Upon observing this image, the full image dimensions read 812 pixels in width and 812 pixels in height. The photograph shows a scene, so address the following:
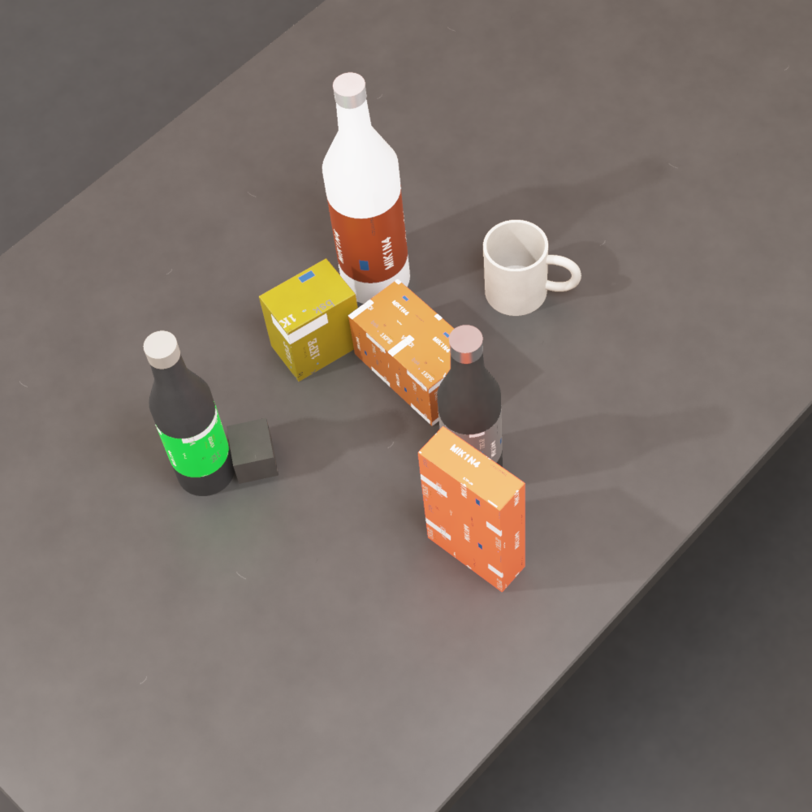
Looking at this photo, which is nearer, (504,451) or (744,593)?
(504,451)

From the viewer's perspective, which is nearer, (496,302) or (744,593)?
(496,302)

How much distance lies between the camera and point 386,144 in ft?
4.896

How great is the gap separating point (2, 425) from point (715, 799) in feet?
3.405

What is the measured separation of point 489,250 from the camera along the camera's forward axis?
1.605m

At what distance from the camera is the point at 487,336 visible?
161.4cm

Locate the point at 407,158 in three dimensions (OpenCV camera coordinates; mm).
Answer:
(1, -287, 1753)

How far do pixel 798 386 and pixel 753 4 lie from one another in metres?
0.554

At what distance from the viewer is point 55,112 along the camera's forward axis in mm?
2695

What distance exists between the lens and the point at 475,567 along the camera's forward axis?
4.788 feet

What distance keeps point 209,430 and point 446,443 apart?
0.802 feet

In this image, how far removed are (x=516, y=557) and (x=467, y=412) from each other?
150 millimetres

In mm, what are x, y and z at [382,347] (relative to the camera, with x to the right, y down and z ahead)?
(-24, -60, 1530)

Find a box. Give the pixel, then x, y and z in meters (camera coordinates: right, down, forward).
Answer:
(473, 508), at (0.061, 0.092, 1.352)

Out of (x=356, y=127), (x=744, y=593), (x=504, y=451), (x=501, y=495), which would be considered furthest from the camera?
(x=744, y=593)

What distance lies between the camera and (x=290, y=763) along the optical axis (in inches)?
54.34

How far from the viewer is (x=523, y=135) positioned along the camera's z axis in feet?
5.775

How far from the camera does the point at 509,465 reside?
1.529 metres
